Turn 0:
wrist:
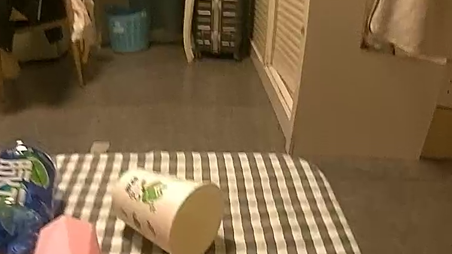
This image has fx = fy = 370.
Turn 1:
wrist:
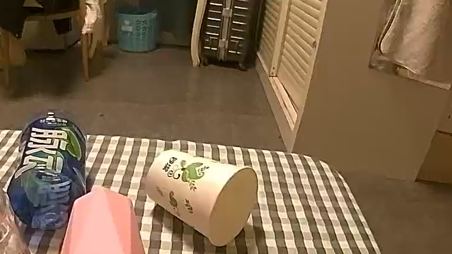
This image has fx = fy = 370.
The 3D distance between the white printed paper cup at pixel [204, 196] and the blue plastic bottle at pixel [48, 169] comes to 12.6 centimetres.
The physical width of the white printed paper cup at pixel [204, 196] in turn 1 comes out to 5.9 centimetres.
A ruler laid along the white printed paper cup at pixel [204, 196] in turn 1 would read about 10.0 centimetres.
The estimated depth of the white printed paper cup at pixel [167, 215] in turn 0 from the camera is 28.5 centimetres.
